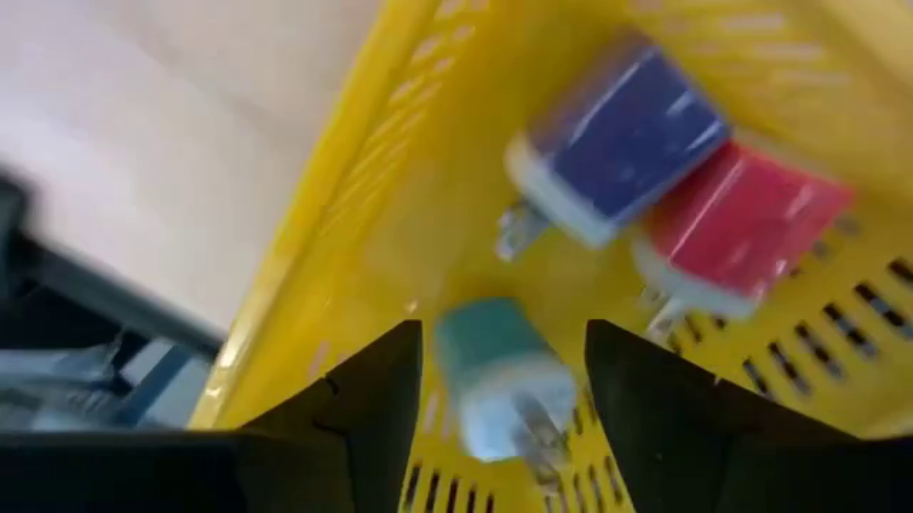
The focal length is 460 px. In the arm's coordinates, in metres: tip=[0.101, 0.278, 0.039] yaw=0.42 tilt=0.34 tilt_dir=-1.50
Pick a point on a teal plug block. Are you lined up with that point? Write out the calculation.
Teal plug block: pixel (492, 374)
Where the gripper would land: (508, 260)
Gap right in the image ≈ -0.001 m
Gap up in the image ≈ -0.009 m
Image right, in the arm's axes = (cos(yaw), sin(yaw)) = (cos(0.42), sin(0.42)) = (0.913, 0.408)
Image up, in the arm's axes = (-sin(yaw), cos(yaw)) = (-0.408, 0.913)
Move = gap right × image right + gap up × image up = -0.001 × (0.913, 0.408) + (-0.009) × (-0.408, 0.913) = (0.003, -0.009) m
New position = tip + move = (0.101, 0.278) + (0.003, -0.009) = (0.104, 0.269) m
Distance to move = √(0.003² + (-0.009)²) = 0.009 m
Lined up (within 0.02 m)? 0.009 < 0.02, so yes
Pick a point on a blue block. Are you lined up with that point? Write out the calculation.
Blue block: pixel (621, 136)
Where the gripper would land: (508, 260)
Gap right in the image ≈ 0.017 m
Gap up in the image ≈ 0.050 m
Image right, in the arm's axes = (cos(yaw), sin(yaw)) = (cos(0.42), sin(0.42)) = (0.913, 0.408)
Image up, in the arm's axes = (-sin(yaw), cos(yaw)) = (-0.408, 0.913)
Move = gap right × image right + gap up × image up = 0.017 × (0.913, 0.408) + 0.050 × (-0.408, 0.913) = (-0.005, 0.053) m
New position = tip + move = (0.101, 0.278) + (-0.005, 0.053) = (0.096, 0.331) m
Distance to move = √((-0.005)² + 0.053²) = 0.053 m
Lined up (within 0.02 m)? 0.053 ≥ 0.02, so no
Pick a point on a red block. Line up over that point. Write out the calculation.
Red block: pixel (742, 220)
Where the gripper would land: (508, 260)
Gap right in the image ≈ 0.044 m
Gap up in the image ≈ 0.033 m
Image right, in the arm's axes = (cos(yaw), sin(yaw)) = (cos(0.42), sin(0.42)) = (0.913, 0.408)
Image up, in the arm's axes = (-sin(yaw), cos(yaw)) = (-0.408, 0.913)
Move = gap right × image right + gap up × image up = 0.044 × (0.913, 0.408) + 0.033 × (-0.408, 0.913) = (0.027, 0.048) m
New position = tip + move = (0.101, 0.278) + (0.027, 0.048) = (0.128, 0.326) m
Distance to move = √(0.027² + 0.048²) = 0.055 m
Already lined up (within 0.02 m)? 0.055 ≥ 0.02, so no
